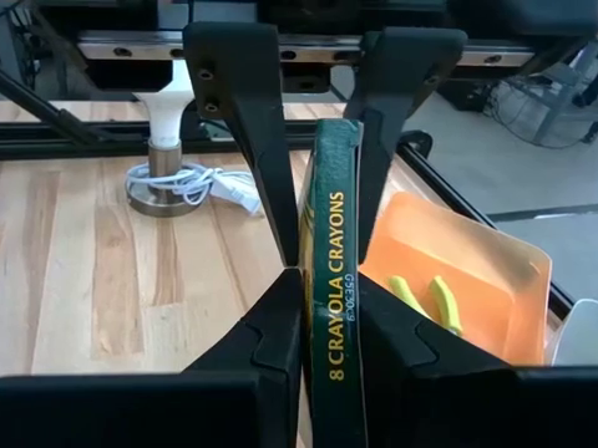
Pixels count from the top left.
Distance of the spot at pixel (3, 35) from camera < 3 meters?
yes

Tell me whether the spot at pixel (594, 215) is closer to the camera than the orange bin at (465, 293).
no

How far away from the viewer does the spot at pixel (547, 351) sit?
41.2 centimeters from the camera.

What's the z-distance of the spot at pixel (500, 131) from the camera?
Depth: 317.4 centimeters.

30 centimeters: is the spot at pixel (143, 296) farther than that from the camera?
yes

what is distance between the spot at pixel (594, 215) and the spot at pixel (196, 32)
About 289.0 centimeters apart.

